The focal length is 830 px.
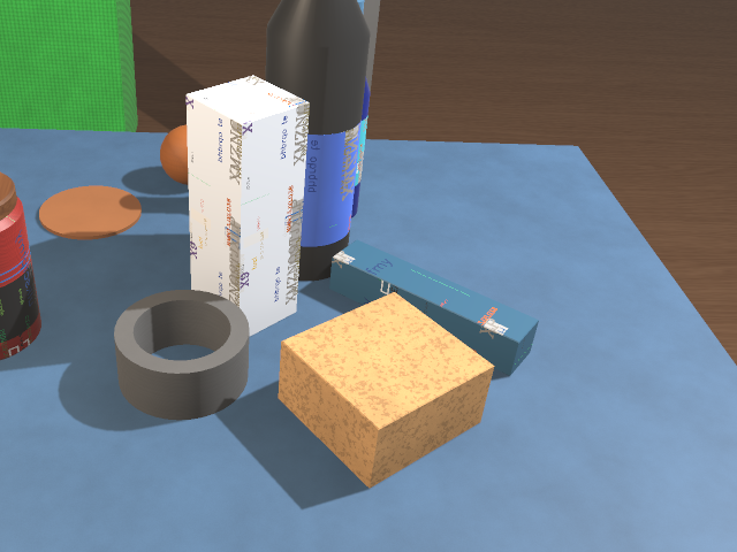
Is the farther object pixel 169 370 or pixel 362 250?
pixel 362 250

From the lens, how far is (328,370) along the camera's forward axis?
0.60 meters

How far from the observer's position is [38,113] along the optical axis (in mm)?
2653

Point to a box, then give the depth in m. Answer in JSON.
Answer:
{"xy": [439, 301], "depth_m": 0.727}

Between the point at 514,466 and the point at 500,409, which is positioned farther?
the point at 500,409

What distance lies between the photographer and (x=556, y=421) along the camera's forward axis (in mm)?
674

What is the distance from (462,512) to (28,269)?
0.38 meters

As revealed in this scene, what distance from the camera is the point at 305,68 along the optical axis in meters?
0.68

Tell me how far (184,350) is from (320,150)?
0.684 ft

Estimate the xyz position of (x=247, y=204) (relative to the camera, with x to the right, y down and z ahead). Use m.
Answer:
(-0.094, -0.056, 0.638)

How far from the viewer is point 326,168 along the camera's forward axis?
28.77 inches

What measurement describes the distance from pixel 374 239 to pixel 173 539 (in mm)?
416

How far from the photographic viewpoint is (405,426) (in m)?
0.58

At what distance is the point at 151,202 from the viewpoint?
888 millimetres

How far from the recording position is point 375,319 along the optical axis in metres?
0.66

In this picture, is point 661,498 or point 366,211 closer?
point 661,498

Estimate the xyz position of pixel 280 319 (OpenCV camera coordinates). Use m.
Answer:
(-0.079, 0.039, 0.742)

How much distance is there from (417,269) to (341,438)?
0.21 metres
